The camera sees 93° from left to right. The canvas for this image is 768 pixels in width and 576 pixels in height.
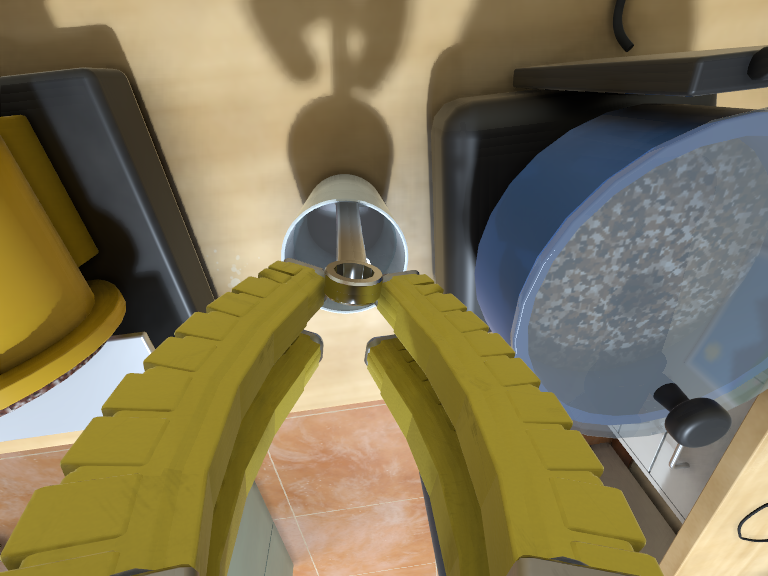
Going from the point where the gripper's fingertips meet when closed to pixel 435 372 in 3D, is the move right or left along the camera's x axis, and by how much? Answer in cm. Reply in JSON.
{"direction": "right", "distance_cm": 2.9}

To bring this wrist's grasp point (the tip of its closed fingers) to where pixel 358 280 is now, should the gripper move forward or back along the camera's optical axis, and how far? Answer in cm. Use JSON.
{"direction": "back", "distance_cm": 2.0}

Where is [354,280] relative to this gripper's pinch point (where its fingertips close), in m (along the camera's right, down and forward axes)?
(0.004, -0.015, -0.021)

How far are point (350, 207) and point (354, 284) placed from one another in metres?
0.116

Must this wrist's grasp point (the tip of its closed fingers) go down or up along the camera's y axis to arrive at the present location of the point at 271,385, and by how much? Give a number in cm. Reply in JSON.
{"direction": "down", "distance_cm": 1.9}

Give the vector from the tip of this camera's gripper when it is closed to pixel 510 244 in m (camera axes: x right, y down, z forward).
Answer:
(0.076, -0.034, 0.032)

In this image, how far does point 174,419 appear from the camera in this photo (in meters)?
0.069

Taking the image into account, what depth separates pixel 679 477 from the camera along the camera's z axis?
755 mm

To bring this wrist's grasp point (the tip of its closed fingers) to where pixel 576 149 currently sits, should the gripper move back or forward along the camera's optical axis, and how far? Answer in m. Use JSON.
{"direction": "forward", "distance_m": 0.023}

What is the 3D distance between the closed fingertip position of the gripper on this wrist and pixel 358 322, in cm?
22.7

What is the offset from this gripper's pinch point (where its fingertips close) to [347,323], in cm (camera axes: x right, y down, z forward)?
(-2.3, 2.3, 22.5)

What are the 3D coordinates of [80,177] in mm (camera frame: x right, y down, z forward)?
(-195, -71, 235)

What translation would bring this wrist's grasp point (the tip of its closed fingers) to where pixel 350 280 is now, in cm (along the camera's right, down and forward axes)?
(0.3, -1.5, -2.1)

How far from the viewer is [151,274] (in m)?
0.272

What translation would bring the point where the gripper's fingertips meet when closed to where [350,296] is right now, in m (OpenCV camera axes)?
(0.003, -0.010, -0.020)

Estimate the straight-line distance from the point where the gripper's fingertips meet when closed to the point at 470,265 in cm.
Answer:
14.5

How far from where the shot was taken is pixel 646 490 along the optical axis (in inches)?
68.58

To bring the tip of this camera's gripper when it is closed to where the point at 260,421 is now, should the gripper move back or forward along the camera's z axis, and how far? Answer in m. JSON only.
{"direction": "back", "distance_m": 0.038}
